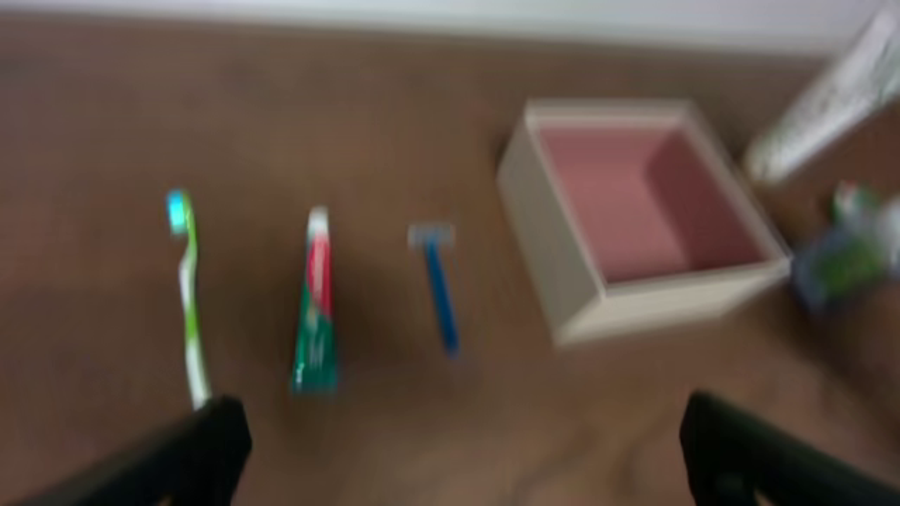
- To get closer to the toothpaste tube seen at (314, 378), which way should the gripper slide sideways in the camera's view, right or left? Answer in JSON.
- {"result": "left"}
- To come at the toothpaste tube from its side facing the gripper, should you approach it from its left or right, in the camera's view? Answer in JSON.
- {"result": "right"}
